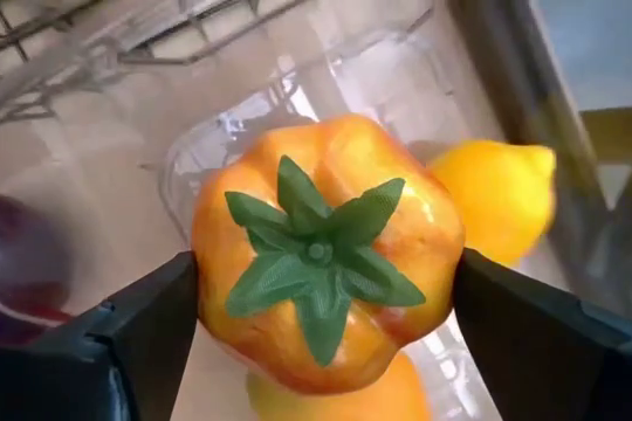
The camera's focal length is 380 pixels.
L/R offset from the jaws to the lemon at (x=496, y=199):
7.0 cm to the right
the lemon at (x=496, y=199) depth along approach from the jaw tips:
4.3 cm
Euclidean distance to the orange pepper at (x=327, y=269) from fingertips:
1.6 cm
